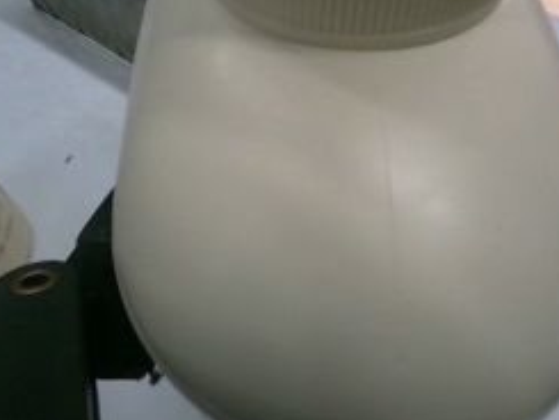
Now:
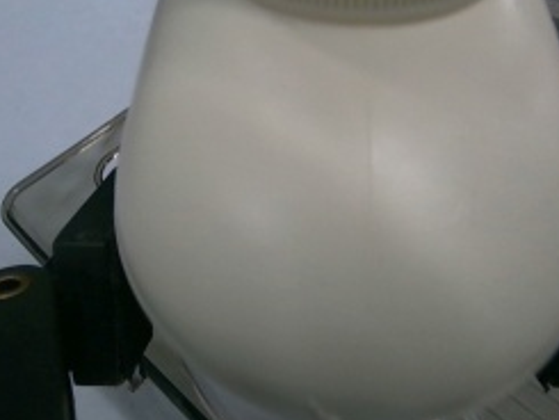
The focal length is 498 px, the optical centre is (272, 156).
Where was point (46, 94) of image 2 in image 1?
out of view
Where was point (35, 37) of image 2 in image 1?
out of view
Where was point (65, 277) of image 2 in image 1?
on the gripper
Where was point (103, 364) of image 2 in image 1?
on the gripper
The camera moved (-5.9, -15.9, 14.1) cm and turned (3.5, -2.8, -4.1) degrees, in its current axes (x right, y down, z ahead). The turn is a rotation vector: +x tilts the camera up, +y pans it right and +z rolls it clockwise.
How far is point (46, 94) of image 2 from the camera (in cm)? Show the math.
Match in image 1: out of view, so can't triangulate
Depth by eye ≈ 30.8 cm
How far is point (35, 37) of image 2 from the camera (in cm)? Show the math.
Match in image 1: out of view, so can't triangulate
Depth by eye ≈ 34.1 cm
